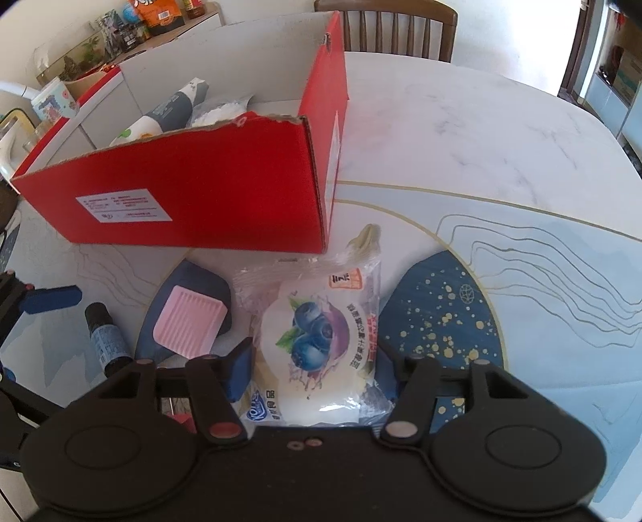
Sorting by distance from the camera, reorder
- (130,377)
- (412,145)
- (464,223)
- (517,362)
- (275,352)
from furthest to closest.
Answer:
(412,145), (464,223), (517,362), (275,352), (130,377)

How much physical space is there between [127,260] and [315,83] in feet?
0.650

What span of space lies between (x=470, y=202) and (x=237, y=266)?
17.9cm

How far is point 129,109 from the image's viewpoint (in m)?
0.279

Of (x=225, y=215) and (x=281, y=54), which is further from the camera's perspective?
(x=281, y=54)

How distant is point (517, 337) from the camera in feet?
0.496

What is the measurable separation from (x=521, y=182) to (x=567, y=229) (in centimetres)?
5.8

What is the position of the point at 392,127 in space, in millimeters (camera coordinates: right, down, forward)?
(74, -138, 252)

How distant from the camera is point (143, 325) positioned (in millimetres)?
185

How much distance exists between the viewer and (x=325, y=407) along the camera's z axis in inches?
4.31

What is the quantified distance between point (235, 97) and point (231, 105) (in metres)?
0.077

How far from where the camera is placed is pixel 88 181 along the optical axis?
5.49 inches

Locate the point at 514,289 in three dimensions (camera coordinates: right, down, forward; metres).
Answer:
(0.132, 0.010, 0.166)

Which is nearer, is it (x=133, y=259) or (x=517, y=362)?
(x=517, y=362)

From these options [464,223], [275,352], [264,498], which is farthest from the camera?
[464,223]

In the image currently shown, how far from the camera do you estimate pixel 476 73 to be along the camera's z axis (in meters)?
0.306

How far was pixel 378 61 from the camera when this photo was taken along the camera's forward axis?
1.082ft

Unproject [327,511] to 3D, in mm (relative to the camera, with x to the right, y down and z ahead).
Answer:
(2, 37, 36)

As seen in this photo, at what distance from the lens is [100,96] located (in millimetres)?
227

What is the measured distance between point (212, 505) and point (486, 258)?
201 mm

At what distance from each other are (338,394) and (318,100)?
13.3 cm

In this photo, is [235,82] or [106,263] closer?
[106,263]

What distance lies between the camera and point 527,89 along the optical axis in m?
0.287
